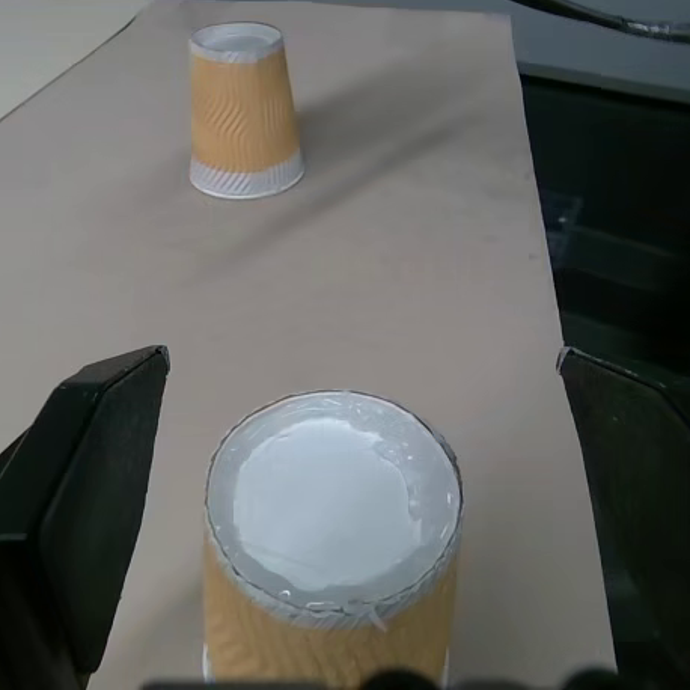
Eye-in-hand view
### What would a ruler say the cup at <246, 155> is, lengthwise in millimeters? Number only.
98

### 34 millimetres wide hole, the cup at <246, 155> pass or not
No

